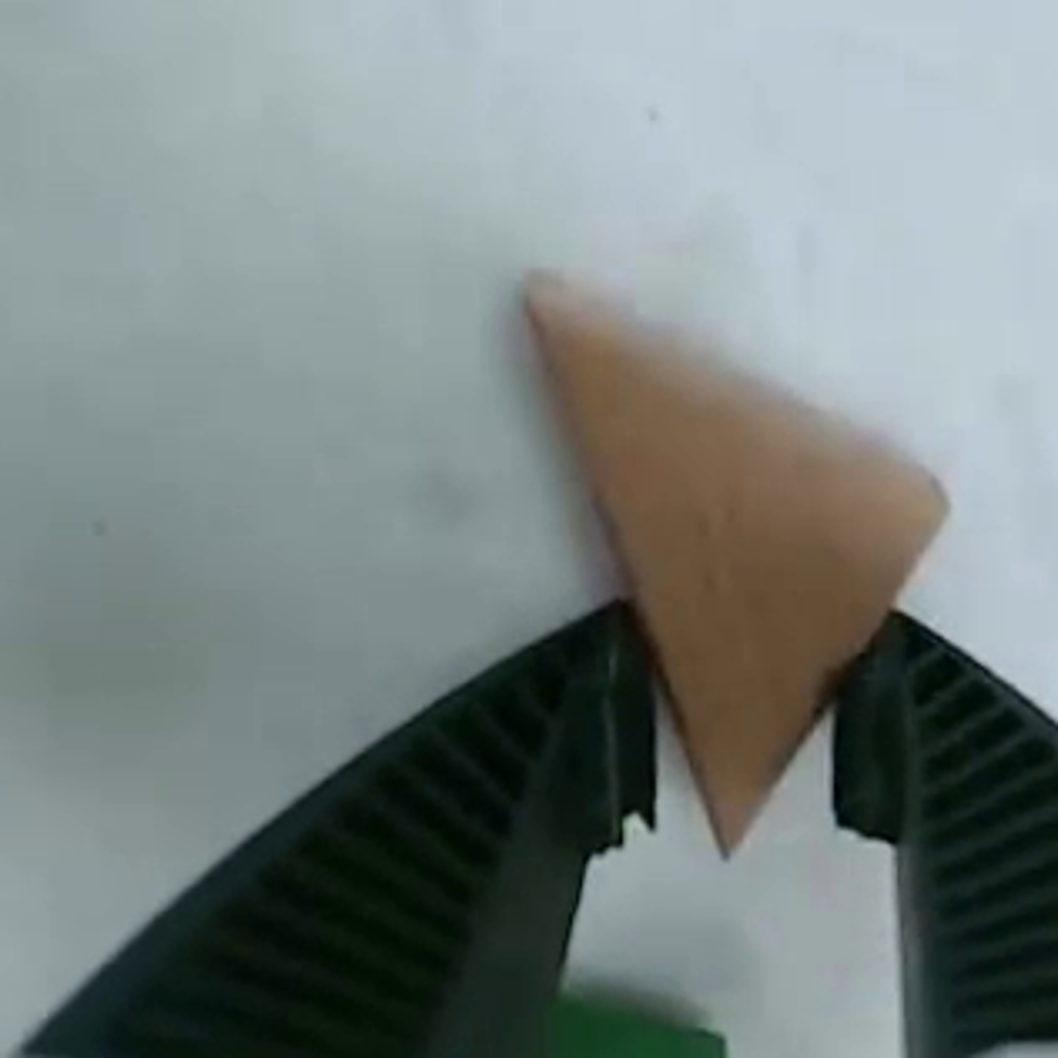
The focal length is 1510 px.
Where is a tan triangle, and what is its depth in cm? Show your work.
Position in the image: (741, 510)
Edge pixels: (617, 569), (907, 455)
Apparent size = √((907 - 617)² + (569 - 455)²) = 312 px
Real size ≈ 2.4 cm
Distance from the camera = focal length × real size / apparent size = 1510 × 2.4 / 312 = 11.6 cm
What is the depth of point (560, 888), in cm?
11.1
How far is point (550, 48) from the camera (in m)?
0.105
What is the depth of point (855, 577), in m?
0.117
